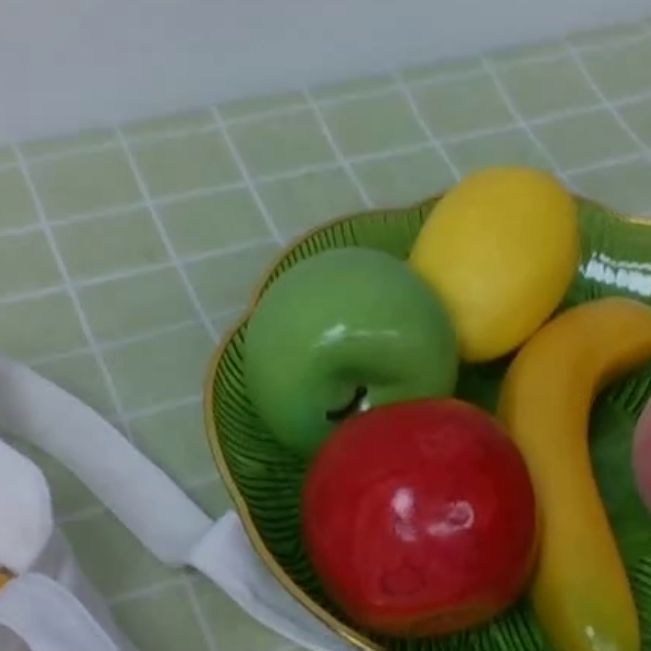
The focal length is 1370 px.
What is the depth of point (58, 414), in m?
0.498
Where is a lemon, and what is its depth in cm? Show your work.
Location: (495, 253)
Endpoints: (463, 178), (542, 323)
Size in the image = √((542 − 463)² + (323 − 178)²) = 165 px
Actual size ≈ 6.4 cm
Depth = focal length × actual size ÷ size in the image = 1370 × 6.4 ÷ 165 = 53.1 cm
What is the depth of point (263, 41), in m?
0.646
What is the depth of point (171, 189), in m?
0.618
